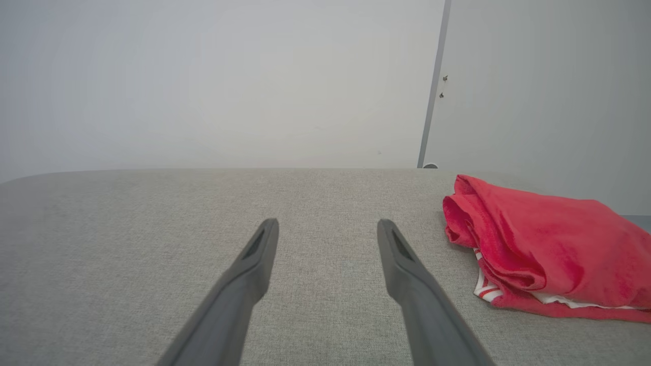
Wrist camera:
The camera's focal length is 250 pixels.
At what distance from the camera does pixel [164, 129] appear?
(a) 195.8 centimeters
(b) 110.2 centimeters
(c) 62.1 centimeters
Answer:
(c)
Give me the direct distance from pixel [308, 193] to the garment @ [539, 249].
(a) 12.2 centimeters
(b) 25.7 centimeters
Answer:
(b)
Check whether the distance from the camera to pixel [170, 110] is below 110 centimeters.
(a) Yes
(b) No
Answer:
(a)
